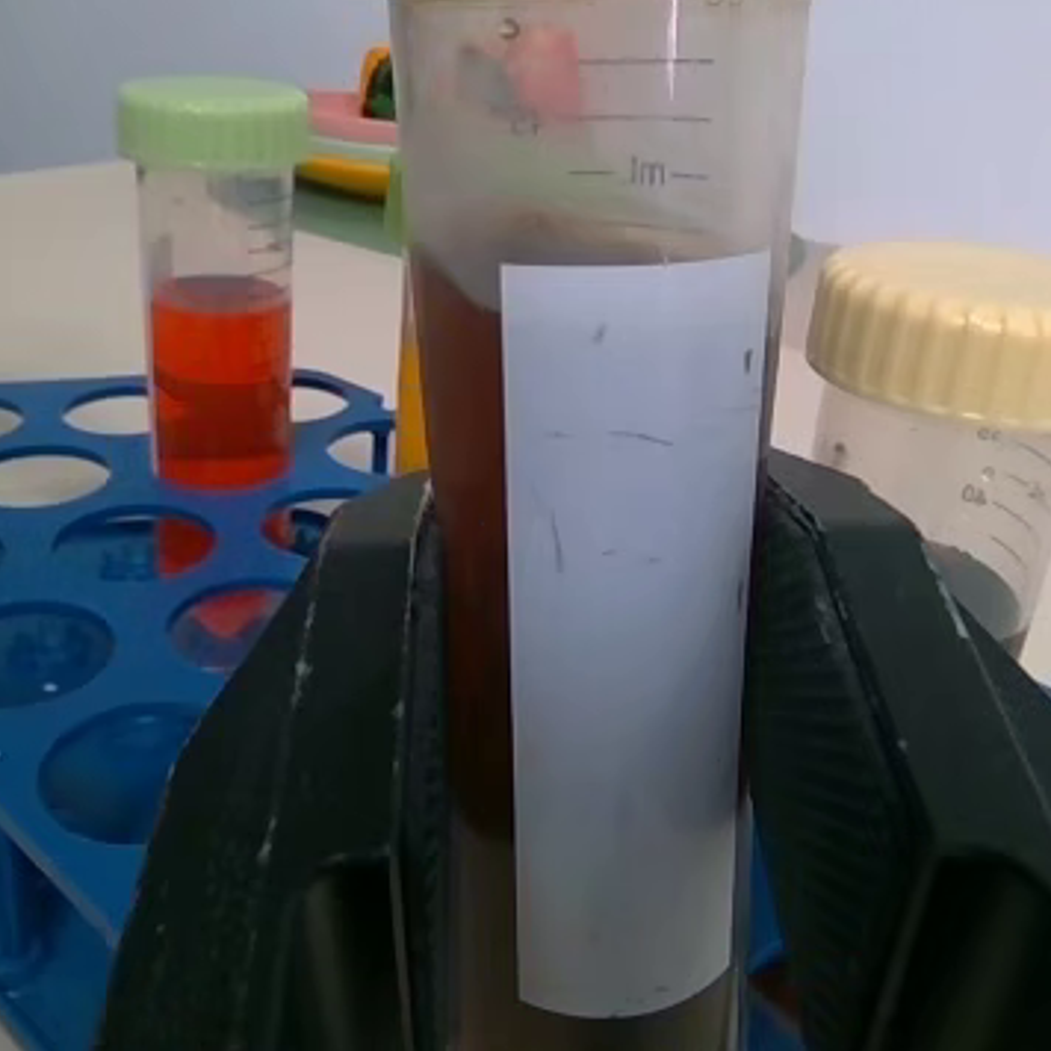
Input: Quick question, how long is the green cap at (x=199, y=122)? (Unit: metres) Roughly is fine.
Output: roughly 0.03 m
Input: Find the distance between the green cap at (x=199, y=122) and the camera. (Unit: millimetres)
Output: roughly 199 mm
